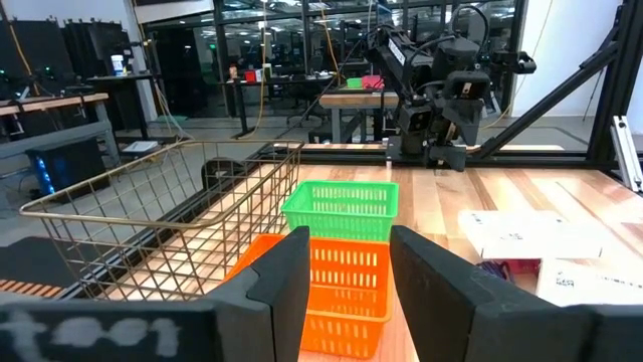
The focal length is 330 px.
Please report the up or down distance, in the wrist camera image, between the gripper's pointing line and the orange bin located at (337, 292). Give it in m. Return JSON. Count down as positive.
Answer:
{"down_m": 0.176}
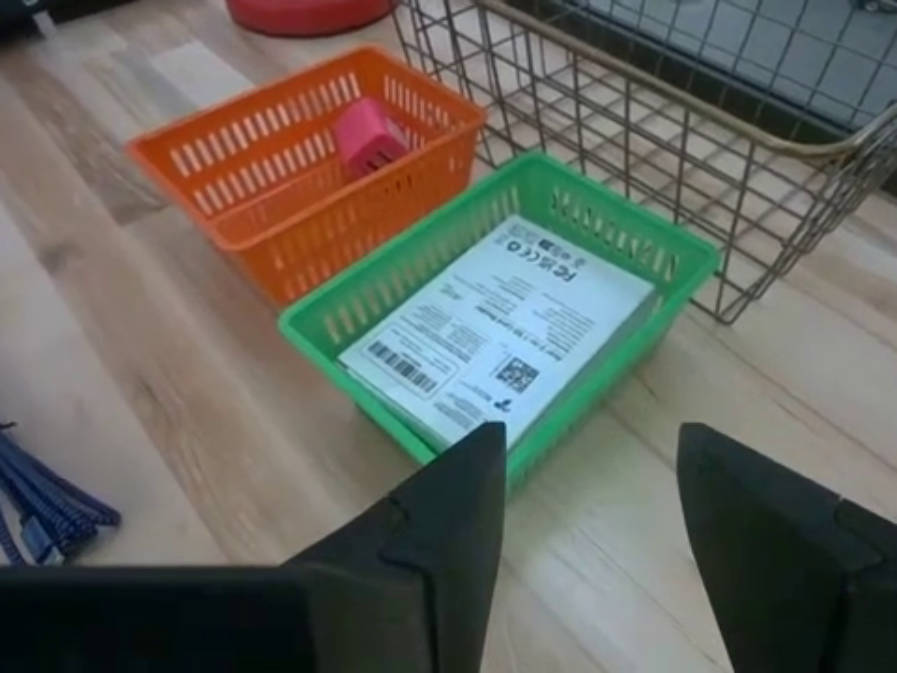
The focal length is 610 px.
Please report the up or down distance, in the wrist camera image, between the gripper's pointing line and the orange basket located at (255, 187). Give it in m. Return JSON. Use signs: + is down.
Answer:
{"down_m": -0.015}
